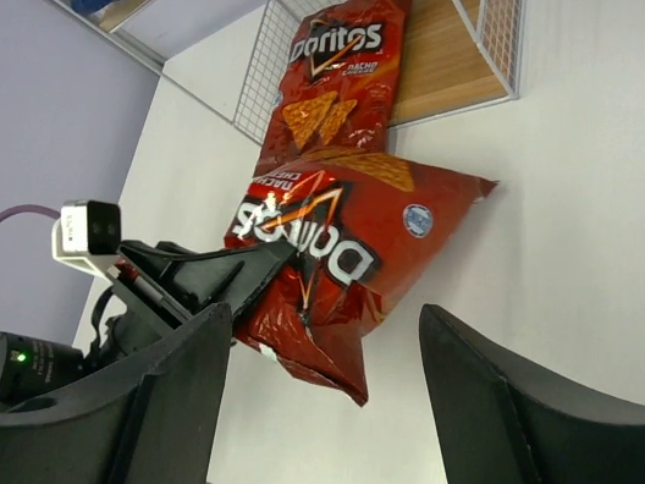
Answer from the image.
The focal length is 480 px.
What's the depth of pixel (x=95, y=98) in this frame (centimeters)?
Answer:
About 91.1 cm.
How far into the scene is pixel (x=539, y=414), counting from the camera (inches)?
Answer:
About 2.6 in.
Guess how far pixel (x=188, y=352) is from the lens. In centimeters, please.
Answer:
About 10.5 cm.
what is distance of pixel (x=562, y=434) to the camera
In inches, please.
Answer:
About 2.3 in.
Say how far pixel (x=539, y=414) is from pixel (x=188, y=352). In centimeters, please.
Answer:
About 7.2 cm.
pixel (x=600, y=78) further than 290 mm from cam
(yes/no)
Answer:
Yes.
